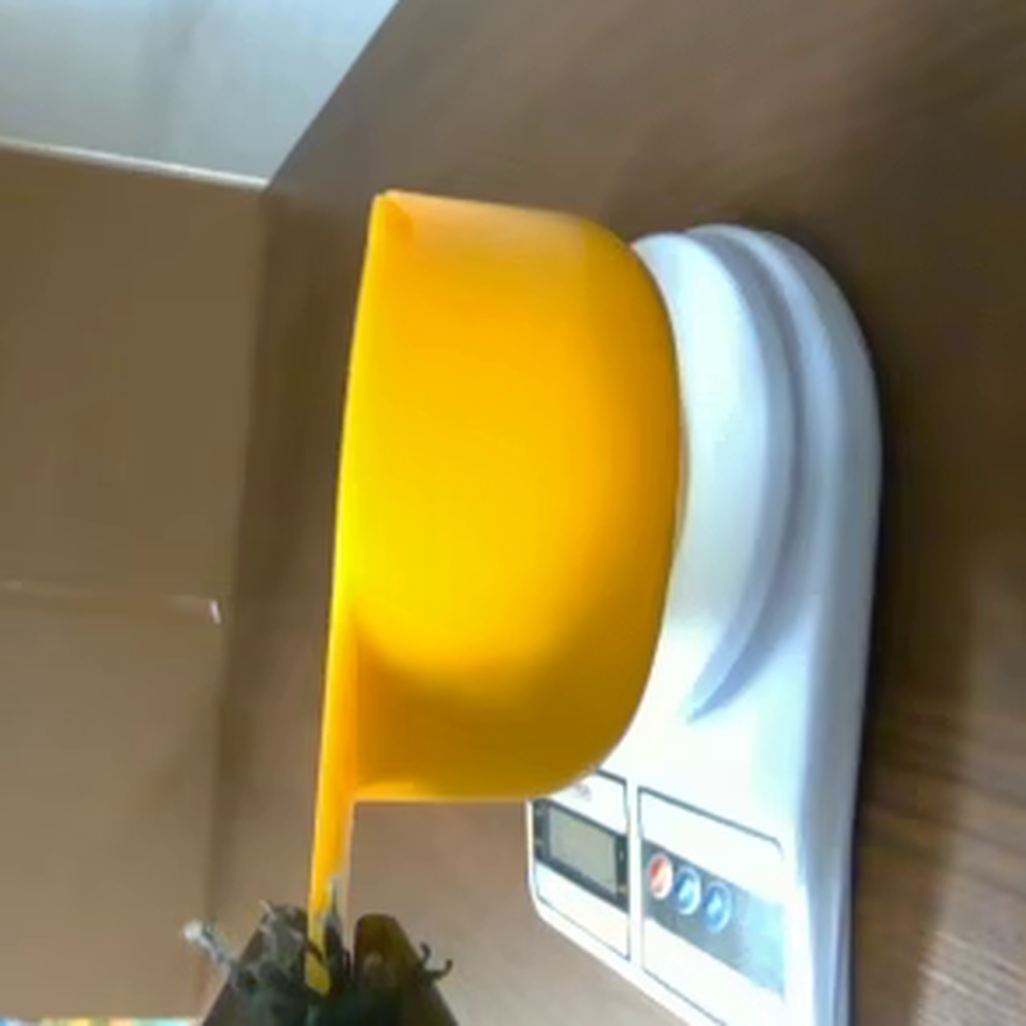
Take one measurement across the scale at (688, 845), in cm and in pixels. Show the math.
Physical size ≈ 21.6 cm
Edge pixels: (683, 1021), (729, 227)
Apparent size = √((729 - 683)² + (1021 - 227)²) = 795 px
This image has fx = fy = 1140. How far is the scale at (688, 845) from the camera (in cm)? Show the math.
Distance from the camera = focal length · physical size / apparent size = 1140 · 21.6 / 795 = 31.0 cm
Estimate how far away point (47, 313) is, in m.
1.07
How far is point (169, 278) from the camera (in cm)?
110.0
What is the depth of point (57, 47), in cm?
84.4
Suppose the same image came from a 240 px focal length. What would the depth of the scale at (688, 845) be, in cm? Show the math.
Distance from the camera = focal length · physical size / apparent size = 240 · 21.6 / 795 = 6.5 cm
